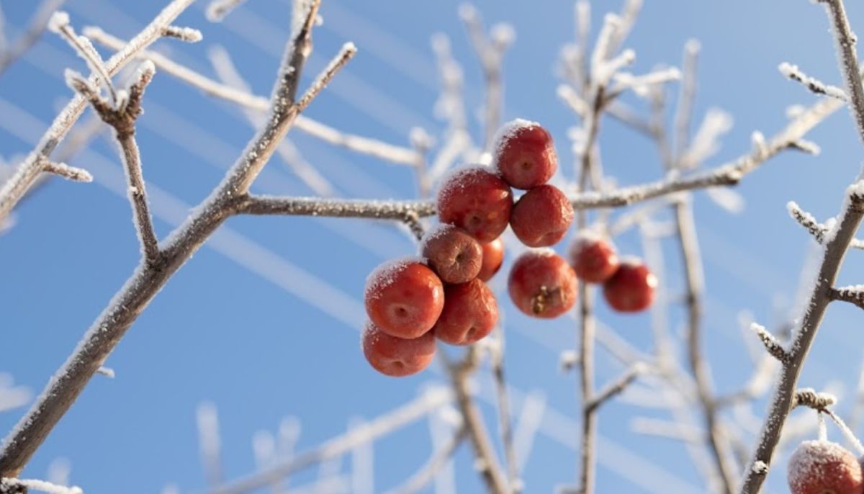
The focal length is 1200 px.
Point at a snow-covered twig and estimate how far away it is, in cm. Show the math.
Location: (263, 104)
Edges: (83, 32), (413, 164)
Apparent size = √((413 − 83)² + (164 − 32)²) = 355 px
Physical size ≈ 14.8 cm
Depth = focal length × physical size / apparent size = 1200 × 14.8 / 355 = 50.0 cm
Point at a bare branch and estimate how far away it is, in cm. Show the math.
Location: (811, 82)
Edges: (778, 66), (848, 99)
Apparent size = √((848 − 778)² + (99 − 66)²) = 77 px
Physical size ≈ 2.3 cm
Depth = focal length × physical size / apparent size = 1200 × 2.3 / 77 = 35.8 cm
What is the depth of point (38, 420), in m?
0.342
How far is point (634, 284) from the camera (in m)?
0.555
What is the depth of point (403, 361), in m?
0.396
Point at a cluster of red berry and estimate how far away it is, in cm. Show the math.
Location: (479, 257)
Edges: (362, 340), (572, 208)
Apparent size = √((572 − 362)² + (340 − 208)²) = 248 px
Physical size ≈ 8.1 cm
Depth = focal length × physical size / apparent size = 1200 × 8.1 / 248 = 39.2 cm
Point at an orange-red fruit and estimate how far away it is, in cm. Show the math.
Location: (403, 298)
Edges: (372, 271), (433, 325)
Apparent size = √((433 − 372)² + (325 − 271)²) = 81 px
Physical size ≈ 2.6 cm
Depth = focal length × physical size / apparent size = 1200 × 2.6 / 81 = 38.5 cm
